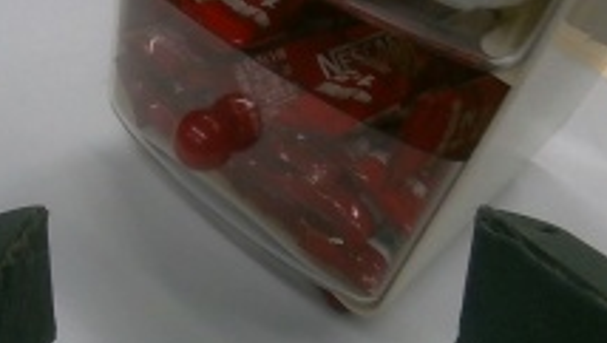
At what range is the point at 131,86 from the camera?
20.5 cm

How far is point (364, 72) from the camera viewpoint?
0.186 meters

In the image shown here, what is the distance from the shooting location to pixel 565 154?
319 millimetres

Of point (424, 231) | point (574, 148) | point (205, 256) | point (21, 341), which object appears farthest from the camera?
point (574, 148)

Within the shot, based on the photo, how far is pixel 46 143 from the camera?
9.07 inches

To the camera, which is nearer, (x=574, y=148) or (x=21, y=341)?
(x=21, y=341)

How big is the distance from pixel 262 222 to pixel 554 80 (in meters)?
0.087

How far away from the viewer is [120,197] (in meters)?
0.221

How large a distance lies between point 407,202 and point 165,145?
83 mm

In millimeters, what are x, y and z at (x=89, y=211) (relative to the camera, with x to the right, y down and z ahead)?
(-77, 14, 212)

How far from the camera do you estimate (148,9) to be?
18.7 cm

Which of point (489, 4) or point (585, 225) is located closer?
point (489, 4)

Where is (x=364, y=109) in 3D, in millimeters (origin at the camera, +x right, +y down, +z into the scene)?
(16, -17, 174)

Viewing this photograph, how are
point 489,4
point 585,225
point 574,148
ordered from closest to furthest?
point 489,4 → point 585,225 → point 574,148

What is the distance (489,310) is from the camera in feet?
0.306

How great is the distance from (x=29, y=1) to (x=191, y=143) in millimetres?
192

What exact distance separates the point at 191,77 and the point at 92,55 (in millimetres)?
117

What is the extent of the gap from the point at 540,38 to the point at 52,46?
0.729ft

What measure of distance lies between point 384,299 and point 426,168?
0.047 metres

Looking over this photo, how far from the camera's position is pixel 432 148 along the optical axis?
0.511 feet

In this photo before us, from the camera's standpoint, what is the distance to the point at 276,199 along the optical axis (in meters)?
0.184

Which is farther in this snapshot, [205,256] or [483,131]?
[205,256]

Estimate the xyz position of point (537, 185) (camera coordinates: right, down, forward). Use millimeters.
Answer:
(102, 7, 294)
